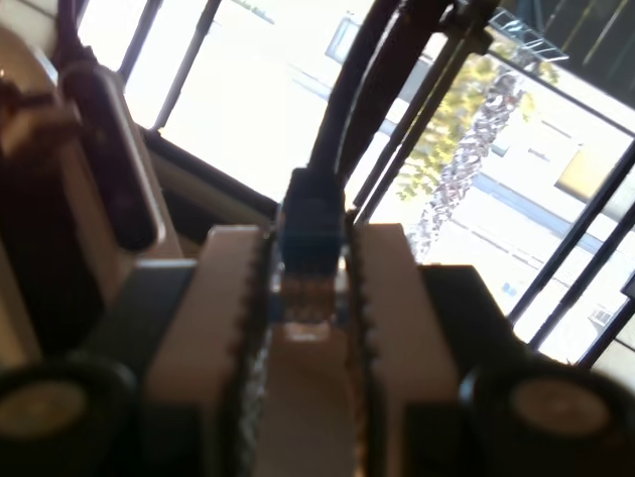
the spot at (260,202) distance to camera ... 2.52 metres
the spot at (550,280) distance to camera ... 2.54 metres
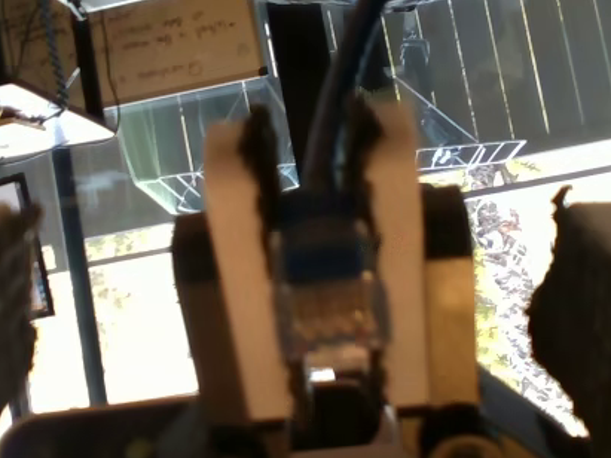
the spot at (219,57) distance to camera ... 2.28 metres
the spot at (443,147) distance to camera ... 3.03 metres
